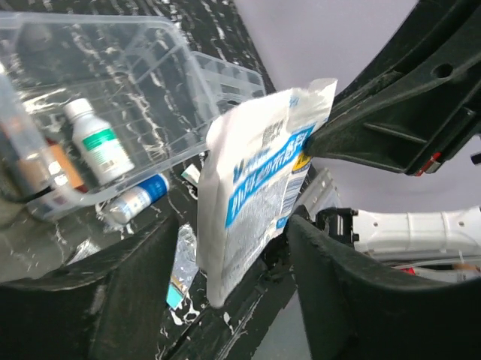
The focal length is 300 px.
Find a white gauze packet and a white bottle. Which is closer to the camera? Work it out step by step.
White gauze packet: pixel (256, 166), depth ≈ 14.2 cm
White bottle: pixel (102, 151), depth ≈ 33.6 cm
Comparison: 14.2 < 33.6
Closer to the camera: white gauze packet
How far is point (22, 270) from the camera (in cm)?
29.2
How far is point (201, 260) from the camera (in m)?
0.145
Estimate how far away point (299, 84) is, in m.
0.752
